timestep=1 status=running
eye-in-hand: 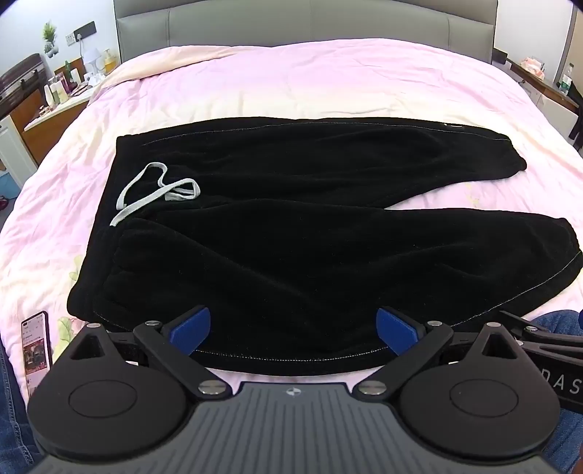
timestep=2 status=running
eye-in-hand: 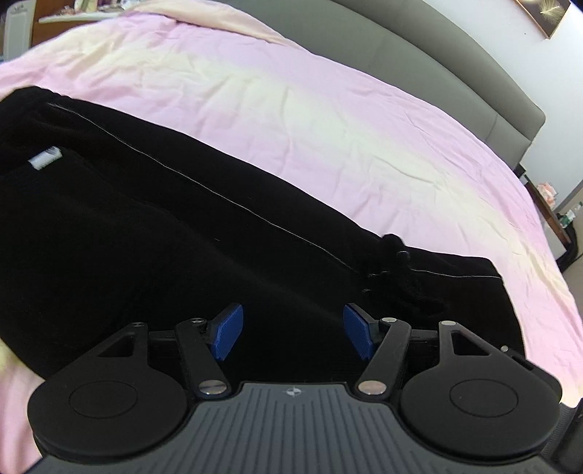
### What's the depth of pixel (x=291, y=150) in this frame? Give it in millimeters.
Estimated at 390 mm.

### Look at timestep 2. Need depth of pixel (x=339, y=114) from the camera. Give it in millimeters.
About 516 mm from the camera.

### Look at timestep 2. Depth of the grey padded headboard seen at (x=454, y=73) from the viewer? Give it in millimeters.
About 848 mm.

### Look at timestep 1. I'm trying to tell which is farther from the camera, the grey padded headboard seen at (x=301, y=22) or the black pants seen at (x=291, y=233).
That's the grey padded headboard.

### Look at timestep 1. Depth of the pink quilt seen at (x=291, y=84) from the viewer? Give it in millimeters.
Around 562 mm.

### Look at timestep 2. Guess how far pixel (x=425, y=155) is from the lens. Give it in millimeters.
I'd estimate 562 mm.

